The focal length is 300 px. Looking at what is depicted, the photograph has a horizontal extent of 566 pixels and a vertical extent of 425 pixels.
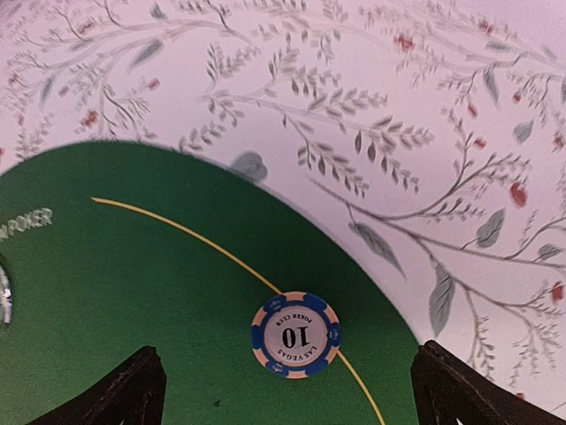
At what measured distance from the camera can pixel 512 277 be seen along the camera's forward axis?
142 mm

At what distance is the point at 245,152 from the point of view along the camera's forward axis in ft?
0.524

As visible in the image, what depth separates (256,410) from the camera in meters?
0.132

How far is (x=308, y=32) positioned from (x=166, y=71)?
97 mm

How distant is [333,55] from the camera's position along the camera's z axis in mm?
172

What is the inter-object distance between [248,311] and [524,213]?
177 mm

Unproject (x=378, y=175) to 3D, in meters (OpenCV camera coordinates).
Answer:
(0.050, -0.019, 0.156)

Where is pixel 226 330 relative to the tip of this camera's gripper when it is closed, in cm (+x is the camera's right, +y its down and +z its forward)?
(-3.0, 0.7, 4.7)

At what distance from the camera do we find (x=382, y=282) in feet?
0.474

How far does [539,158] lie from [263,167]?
0.620 ft

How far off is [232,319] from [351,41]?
182 mm

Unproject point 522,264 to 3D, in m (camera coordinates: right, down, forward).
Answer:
(0.146, 0.033, 0.143)

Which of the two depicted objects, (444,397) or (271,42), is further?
(271,42)

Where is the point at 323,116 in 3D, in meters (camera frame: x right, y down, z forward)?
(0.022, -0.053, 0.163)

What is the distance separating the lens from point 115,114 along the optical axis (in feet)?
0.551

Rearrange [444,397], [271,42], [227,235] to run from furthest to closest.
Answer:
[271,42], [227,235], [444,397]

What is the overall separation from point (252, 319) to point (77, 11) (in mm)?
306

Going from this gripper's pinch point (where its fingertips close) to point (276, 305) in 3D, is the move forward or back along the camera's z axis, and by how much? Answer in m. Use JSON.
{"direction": "forward", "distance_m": 0.034}

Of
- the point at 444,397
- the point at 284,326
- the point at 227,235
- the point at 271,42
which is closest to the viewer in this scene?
the point at 444,397

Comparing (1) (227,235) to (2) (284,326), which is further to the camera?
(1) (227,235)

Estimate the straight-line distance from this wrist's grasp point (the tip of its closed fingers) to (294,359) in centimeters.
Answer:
3.1

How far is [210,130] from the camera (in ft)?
0.535

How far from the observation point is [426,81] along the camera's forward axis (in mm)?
167

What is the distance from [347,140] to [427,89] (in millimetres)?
68

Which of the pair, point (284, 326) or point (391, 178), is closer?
point (284, 326)

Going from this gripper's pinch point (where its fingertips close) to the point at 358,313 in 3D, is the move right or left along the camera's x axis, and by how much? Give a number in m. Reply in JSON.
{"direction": "right", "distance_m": 0.035}

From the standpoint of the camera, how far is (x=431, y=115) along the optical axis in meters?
0.162
